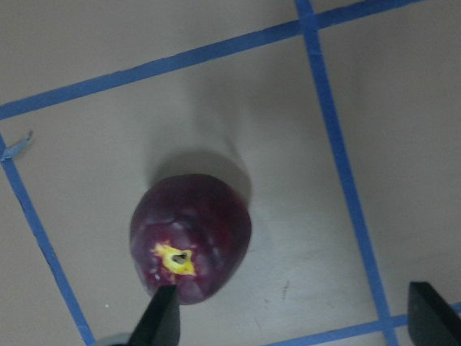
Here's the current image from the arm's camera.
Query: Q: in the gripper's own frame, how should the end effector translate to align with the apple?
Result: left 52 mm, up 13 mm
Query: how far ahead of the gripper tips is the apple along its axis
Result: 50 mm
